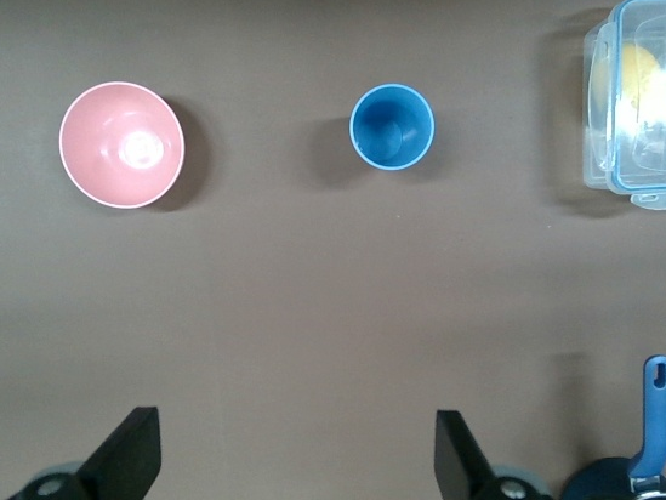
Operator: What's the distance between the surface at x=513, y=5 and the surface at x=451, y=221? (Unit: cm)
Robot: 26.5 cm
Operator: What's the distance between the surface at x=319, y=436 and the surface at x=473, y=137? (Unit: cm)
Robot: 42.8 cm
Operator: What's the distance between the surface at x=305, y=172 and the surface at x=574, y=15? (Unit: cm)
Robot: 37.2 cm
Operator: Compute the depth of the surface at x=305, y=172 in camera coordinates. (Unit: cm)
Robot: 57.1 cm
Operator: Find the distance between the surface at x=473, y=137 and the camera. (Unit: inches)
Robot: 22.4 in
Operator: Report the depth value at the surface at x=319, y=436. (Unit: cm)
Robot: 61.5 cm
